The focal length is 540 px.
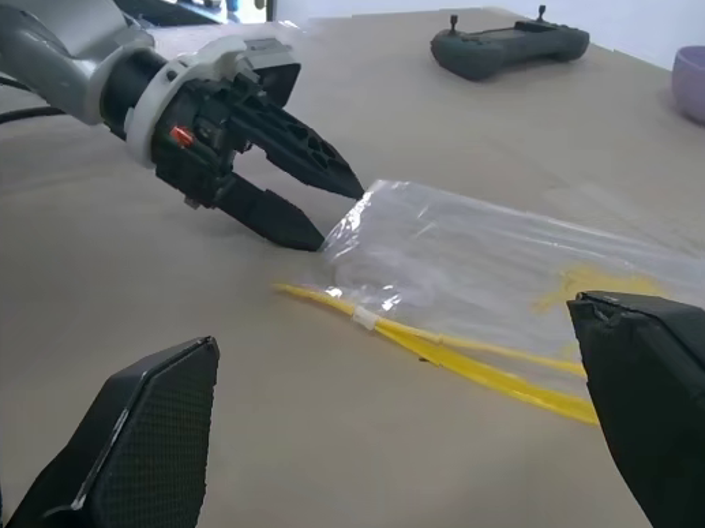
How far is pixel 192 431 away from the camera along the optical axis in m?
0.087

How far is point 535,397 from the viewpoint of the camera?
240 millimetres

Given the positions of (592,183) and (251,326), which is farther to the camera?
(592,183)

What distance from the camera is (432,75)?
57.7 centimetres

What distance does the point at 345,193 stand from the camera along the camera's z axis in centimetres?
29.8

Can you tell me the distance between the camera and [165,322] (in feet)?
0.821

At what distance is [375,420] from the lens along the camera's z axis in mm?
220

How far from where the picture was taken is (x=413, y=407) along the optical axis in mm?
229

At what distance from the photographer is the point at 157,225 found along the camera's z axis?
12.06 inches

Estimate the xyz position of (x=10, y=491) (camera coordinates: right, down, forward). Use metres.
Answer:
(-0.118, 0.078, 0.180)

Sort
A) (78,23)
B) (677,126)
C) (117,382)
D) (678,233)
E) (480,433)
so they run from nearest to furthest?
(117,382) → (480,433) → (78,23) → (678,233) → (677,126)

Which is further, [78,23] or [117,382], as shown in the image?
[78,23]

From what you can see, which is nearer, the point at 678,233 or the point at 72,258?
the point at 72,258

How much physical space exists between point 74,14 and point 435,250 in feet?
0.750

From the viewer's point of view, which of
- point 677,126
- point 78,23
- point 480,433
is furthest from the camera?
point 677,126

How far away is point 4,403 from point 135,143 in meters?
0.138

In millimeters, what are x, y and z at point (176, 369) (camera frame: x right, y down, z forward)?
(-27, 16, 83)

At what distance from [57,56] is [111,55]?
0.025 m

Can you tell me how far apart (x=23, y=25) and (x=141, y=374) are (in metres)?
0.266

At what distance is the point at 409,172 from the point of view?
39.0 cm

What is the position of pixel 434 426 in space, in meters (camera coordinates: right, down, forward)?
(0.034, 0.068, 0.222)

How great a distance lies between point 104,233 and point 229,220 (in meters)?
0.070

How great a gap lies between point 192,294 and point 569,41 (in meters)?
0.550
